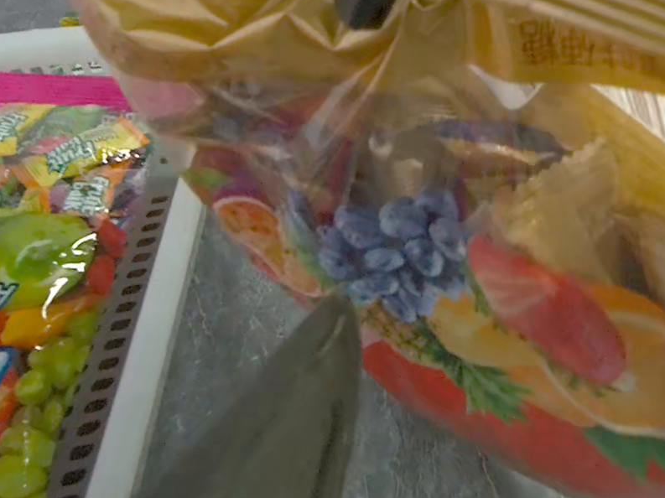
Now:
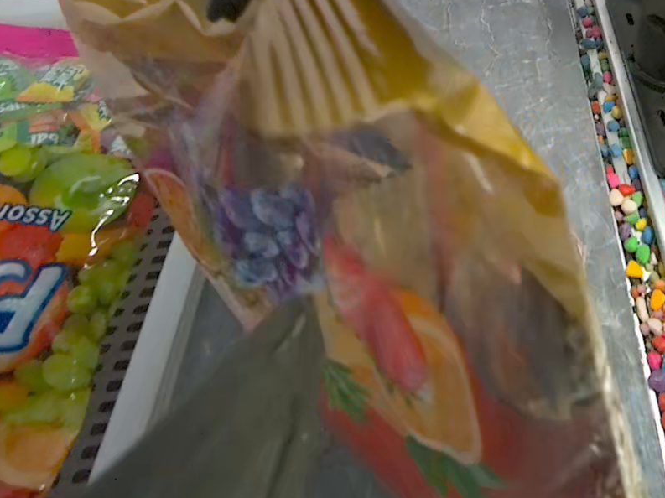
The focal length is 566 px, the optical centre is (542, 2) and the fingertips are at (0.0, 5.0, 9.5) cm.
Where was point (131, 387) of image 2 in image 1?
[104, 466]
